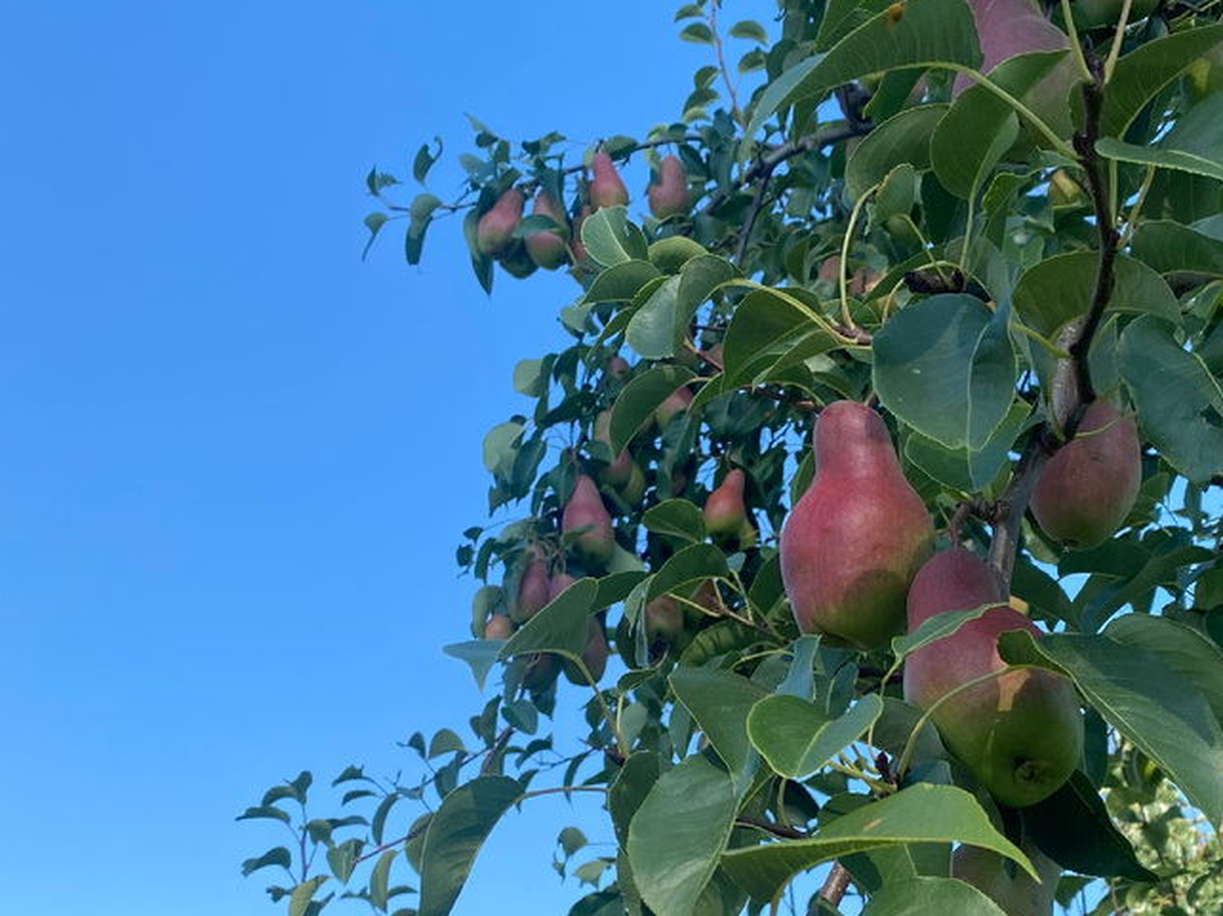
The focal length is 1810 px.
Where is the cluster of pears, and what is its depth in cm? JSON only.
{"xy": [921, 583], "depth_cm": 58.5}
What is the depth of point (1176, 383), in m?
0.546
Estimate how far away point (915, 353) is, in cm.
52.6
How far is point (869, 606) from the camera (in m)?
0.612
